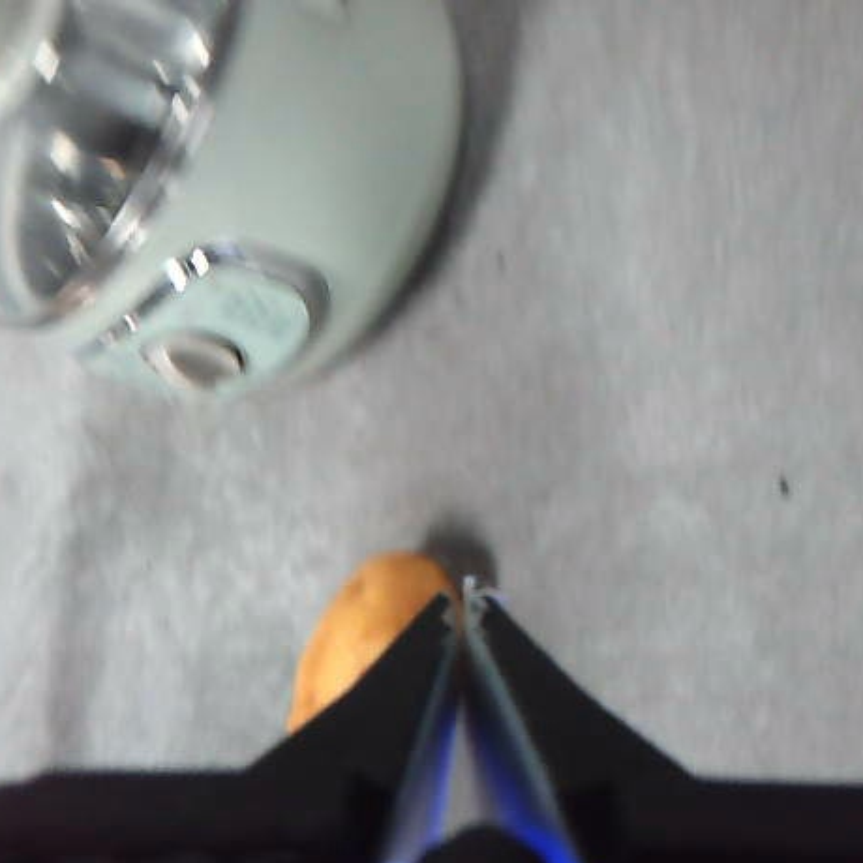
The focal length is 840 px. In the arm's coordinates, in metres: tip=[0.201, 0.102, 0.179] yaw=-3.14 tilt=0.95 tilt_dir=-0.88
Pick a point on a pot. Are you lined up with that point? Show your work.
Pot: pixel (233, 188)
Where the gripper would land, going straight down: (841, 666)
Offset right in the picture ~ -0.159 m
Offset up in the picture ~ 0.170 m
Picture right, in the arm's axes = (cos(yaw), sin(yaw)) = (cos(-3.14), sin(-3.14)) = (-1.000, -0.002)
Picture up, in the arm's axes = (-sin(yaw), cos(yaw)) = (0.002, -1.000)
Move = offset right * picture right + offset up * picture up = -0.159 * (-1.000, -0.002) + 0.170 * (0.002, -1.000) = (0.159, -0.170) m
Goal = tip + move = (0.201, 0.102) + (0.159, -0.170) = (0.360, -0.068) m
Length of the move = sqrt(0.159**2 + (-0.170)**2) = 0.233 m
Lined up (within 0.02 m)? 0.233 >= 0.02, so no
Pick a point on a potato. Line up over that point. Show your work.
Potato: pixel (359, 629)
Where the gripper would land, going straight down: (841, 666)
Offset right in the picture ~ -0.158 m
Offset up in the picture ~ 0.014 m
Picture right, in the arm's axes = (cos(yaw), sin(yaw)) = (cos(-3.14), sin(-3.14)) = (-1.000, -0.002)
Picture up, in the arm's axes = (-sin(yaw), cos(yaw)) = (0.002, -1.000)
Move = offset right * picture right + offset up * picture up = -0.158 * (-1.000, -0.002) + 0.014 * (0.002, -1.000) = (0.158, -0.014) m
Goal = tip + move = (0.201, 0.102) + (0.158, -0.014) = (0.359, 0.088) m
Length of the move = sqrt(0.158**2 + (-0.014)**2) = 0.159 m
Lined up to begin with (within 0.02 m)? 0.159 >= 0.02, so no
